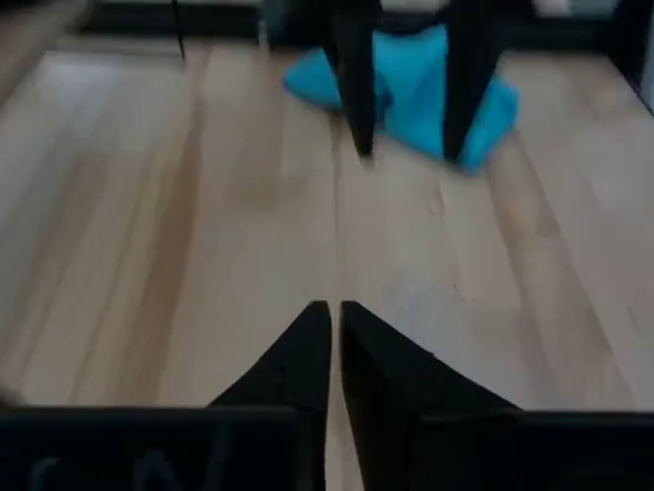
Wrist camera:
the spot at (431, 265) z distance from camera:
33.8 cm
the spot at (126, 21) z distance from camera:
51.4 cm
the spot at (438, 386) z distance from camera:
6.5 cm
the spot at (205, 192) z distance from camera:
36.9 cm
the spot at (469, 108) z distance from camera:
17.6 cm
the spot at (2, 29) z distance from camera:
23.4 cm
